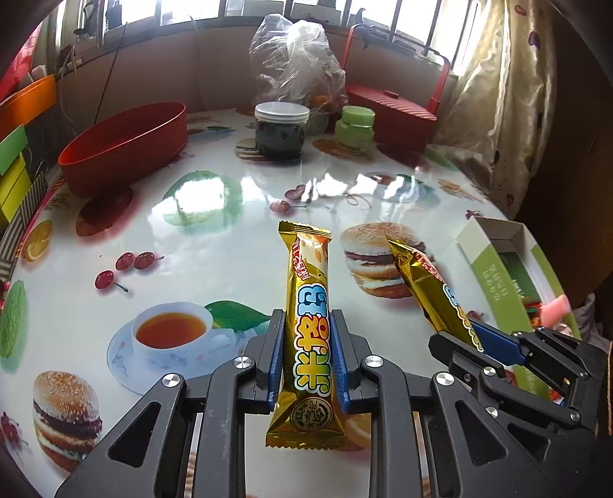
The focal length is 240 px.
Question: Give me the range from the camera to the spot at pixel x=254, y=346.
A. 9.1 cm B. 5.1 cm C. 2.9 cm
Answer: A

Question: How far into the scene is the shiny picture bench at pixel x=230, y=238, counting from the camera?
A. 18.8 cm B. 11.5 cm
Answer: A

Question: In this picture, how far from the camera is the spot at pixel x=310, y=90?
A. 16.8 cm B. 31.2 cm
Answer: B

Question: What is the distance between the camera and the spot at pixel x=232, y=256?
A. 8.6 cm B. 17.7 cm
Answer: B

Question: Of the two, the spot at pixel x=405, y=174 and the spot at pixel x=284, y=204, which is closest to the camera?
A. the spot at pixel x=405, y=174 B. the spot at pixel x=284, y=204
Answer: B

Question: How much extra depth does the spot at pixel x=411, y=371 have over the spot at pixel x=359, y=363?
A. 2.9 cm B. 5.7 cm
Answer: B

